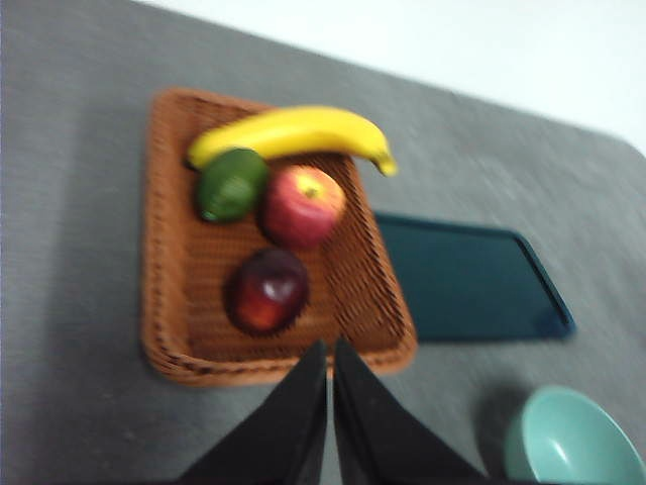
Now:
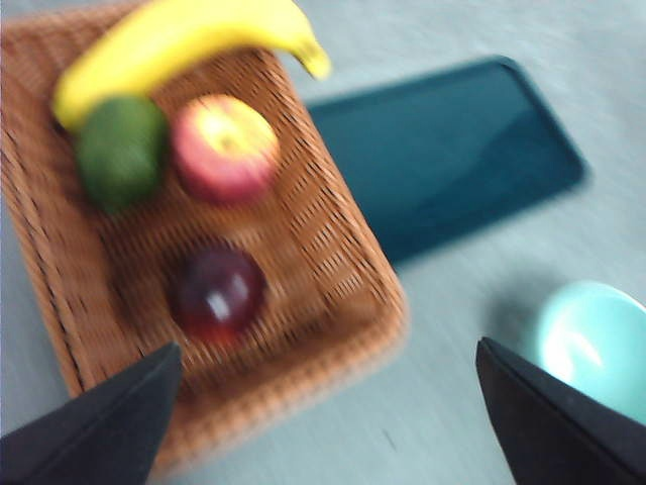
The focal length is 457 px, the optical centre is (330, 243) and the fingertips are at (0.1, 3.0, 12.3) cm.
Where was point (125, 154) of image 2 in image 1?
[238, 180]
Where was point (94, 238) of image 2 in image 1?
[188, 236]
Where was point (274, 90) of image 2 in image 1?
[348, 182]
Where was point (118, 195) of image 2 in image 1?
[221, 207]
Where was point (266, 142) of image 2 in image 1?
[338, 203]
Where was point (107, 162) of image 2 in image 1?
[224, 181]
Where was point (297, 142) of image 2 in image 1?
[355, 218]
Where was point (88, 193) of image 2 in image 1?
[199, 202]
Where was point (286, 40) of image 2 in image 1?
[368, 150]
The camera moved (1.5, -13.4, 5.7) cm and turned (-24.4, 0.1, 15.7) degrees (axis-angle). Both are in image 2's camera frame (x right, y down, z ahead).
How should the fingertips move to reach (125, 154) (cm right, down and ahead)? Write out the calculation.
Match in image 1: (238, 180)
Lens distortion: small
Without the rotation = (238, 180) rotated by (24.4, -0.1, -15.7) degrees = (178, -8)
Disparity in y = -8 − 154 = -162 px
Pixels from centre = -8 − 243 = -251 px
Depth = (focal length × move down − pixels from centre × move ahead) / disparity = (457 × (-13.4) − (-251) × 5.7) / (-162) = (-6123.8 − (-1430.7)) / (-162) = -4693.1 / (-162) = 29.0 cm
Right of the camera = (x − centre x) × depth / focal length = (125 − 330) × 29.0 / 457 = -13.0 cm
Down from the camera = (y − centre y) × depth / focal length = (154 − 243) × 29.0 / 457 = -5.6 cm
Offset = (right, down, depth) − fingertips = (-13.0, -5.6, 29.0) − (0.1, 3.0, 12.3) = (-13.1, -8.6, 16.7) cm
Between the fingers? no
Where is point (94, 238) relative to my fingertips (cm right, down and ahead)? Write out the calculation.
Match in image 1: (188, 236)
Lens distortion: small
Without the rotation = (188, 236) rotated by (24.4, -0.1, -15.7) degrees = (151, 75)
Disparity in y = 75 − 238 = -163 px
Pixels from centre = 75 − 243 = -168 px
Depth = (focal length × move down − pixels from centre × move ahead) / disparity = (457 × (-13.4) − (-168) × 5.7) / (-163) = (-6123.8 − (-957.6)) / (-163) = -5166.2 / (-163) = 31.7 cm
Right of the camera = (x − centre x) × depth / focal length = (94 − 330) × 31.7 / 457 = -16.4 cm
Down from the camera = (y − centre y) × depth / focal length = (238 − 243) × 31.7 / 457 = -0.3 cm
Offset = (right, down, depth) − fingertips = (-16.4, -0.3, 31.7) − (0.1, 3.0, 12.3) = (-16.5, -3.3, 19.4) cm
Between the fingers? no
